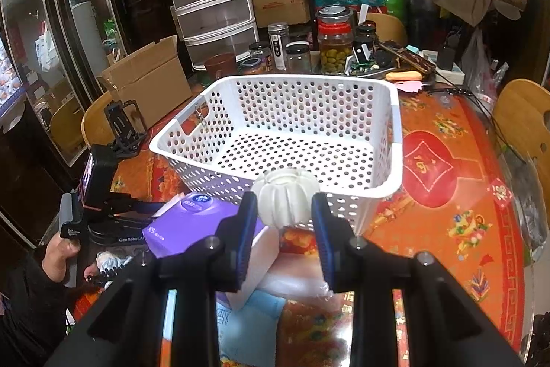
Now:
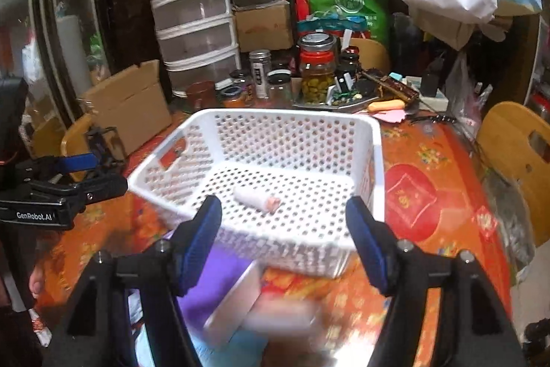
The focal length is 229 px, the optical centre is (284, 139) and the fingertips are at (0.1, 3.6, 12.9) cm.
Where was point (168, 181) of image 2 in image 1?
[190, 145]
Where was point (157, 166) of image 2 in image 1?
[179, 131]
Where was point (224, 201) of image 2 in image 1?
[245, 166]
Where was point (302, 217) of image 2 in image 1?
[322, 179]
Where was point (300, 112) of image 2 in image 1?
[319, 76]
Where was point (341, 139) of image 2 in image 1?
[360, 104]
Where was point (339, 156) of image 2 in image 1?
[358, 121]
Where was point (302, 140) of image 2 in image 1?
[321, 104]
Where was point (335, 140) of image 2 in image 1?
[354, 105]
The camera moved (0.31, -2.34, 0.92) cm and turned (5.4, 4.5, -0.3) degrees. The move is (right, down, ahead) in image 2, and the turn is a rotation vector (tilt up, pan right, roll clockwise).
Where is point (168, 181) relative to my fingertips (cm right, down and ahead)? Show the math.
In image 1: (190, 145)
Lens distortion: too large to triangulate
Estimated depth ≈ 31.8 cm
Right of the camera ≈ -17.9 cm
Down from the camera ≈ 6.5 cm
From the fingertips = (right, down, depth) - fingertips = (-17.9, 6.5, 31.8) - (0.1, 3.6, 12.9) = (-18.0, 2.9, 18.9) cm
Is that point where the fingertips would close? no
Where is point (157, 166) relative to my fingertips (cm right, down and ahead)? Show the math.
In image 1: (179, 131)
Lens distortion: too large to triangulate
Estimated depth ≈ 29.9 cm
Right of the camera ≈ -18.6 cm
Down from the camera ≈ 4.0 cm
From the fingertips = (right, down, depth) - fingertips = (-18.6, 4.0, 29.9) - (0.1, 3.6, 12.9) = (-18.7, 0.4, 17.0) cm
Is that point where the fingertips would close? no
